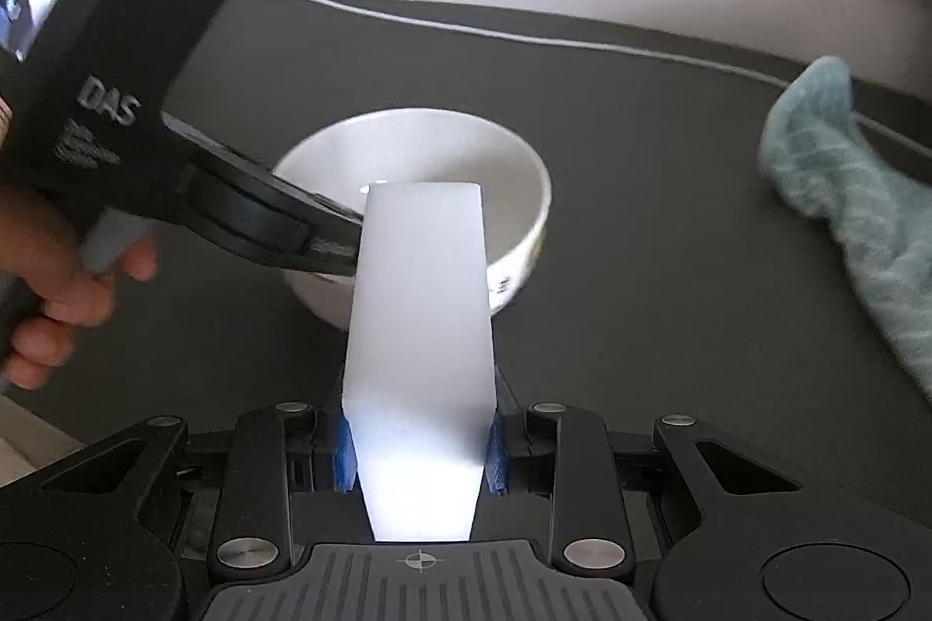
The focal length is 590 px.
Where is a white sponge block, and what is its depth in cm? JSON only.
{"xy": [421, 398], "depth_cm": 10.7}
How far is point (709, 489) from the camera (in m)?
0.068
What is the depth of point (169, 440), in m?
0.082
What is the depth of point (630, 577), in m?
0.056
